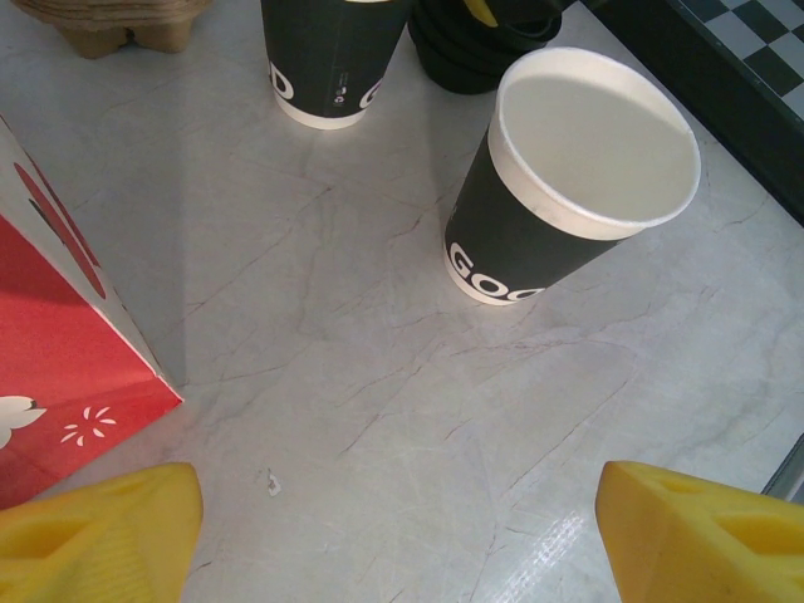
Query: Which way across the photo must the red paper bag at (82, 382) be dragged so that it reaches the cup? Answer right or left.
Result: right
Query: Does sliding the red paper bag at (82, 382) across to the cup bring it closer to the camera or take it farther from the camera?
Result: farther
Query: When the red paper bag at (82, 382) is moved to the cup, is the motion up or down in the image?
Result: up
